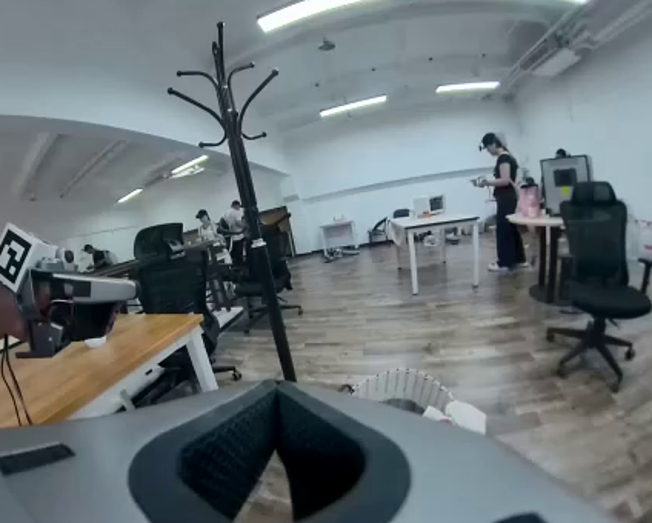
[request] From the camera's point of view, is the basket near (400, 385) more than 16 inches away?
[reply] yes
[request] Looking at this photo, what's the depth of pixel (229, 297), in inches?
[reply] Maybe 125.7 inches.
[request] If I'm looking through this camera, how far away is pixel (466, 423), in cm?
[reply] The depth is 50.6 centimeters.
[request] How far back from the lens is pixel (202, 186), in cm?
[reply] It's roughly 568.8 centimeters from the lens.
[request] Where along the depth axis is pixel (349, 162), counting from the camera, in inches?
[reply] I'd estimate 208.0 inches.
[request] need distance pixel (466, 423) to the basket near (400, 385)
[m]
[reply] The distance is about 0.369 meters.
